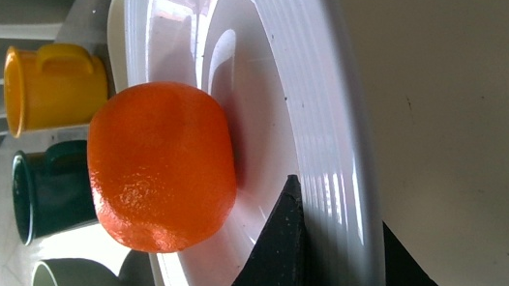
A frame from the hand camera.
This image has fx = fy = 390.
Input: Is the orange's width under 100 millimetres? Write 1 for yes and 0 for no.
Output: 1
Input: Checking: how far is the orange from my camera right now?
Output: 135 millimetres
